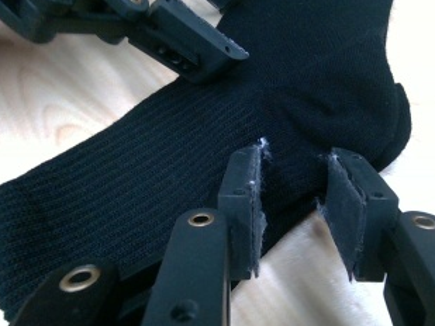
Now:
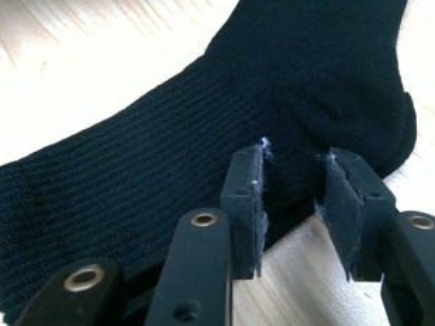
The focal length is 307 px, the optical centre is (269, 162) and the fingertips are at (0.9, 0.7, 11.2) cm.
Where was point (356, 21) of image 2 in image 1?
[345, 15]
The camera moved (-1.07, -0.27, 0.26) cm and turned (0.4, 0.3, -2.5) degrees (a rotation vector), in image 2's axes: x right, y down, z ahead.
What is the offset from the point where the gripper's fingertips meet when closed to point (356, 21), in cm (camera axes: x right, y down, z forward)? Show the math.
Match in image 1: (345, 15)
Lens distortion: small
Without the rotation = (345, 15) rotated by (-0.4, -0.3, 2.5) degrees = (349, 21)
Disparity in x = 349 - 356 = -7 px, too small to triangulate
Depth by eye: about 14.2 cm
Right of the camera = (x - centre x) * depth / focal length = (356 - 269) * 14.2 / 307 = 4.0 cm
Down from the camera = (y - centre y) * depth / focal length = (21 - 162) * 14.2 / 307 = -6.5 cm
From the fingertips = (right, down, depth) - fingertips = (4.0, -6.5, 14.2) - (0.9, 0.7, 11.2) = (3.1, -7.2, 3.0) cm
Between the fingers? no
